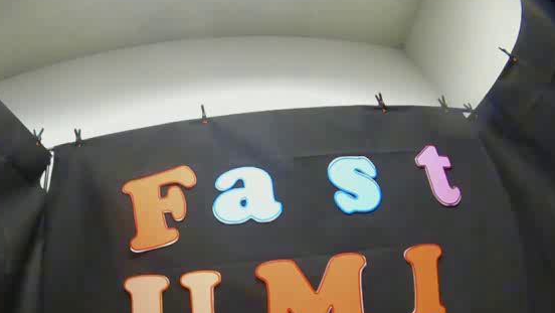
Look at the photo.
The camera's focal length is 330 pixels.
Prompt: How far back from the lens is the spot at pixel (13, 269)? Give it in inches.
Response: Approx. 26.5 in.

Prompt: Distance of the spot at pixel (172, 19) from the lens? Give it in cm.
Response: Approx. 250.5 cm.

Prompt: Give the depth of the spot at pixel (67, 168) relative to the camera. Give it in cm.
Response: Approx. 112.7 cm.

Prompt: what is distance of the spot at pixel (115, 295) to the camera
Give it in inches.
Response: Approx. 32.8 in.

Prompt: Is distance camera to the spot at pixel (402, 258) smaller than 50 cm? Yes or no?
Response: No.

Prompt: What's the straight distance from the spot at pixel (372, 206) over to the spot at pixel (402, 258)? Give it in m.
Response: Approx. 0.232 m.

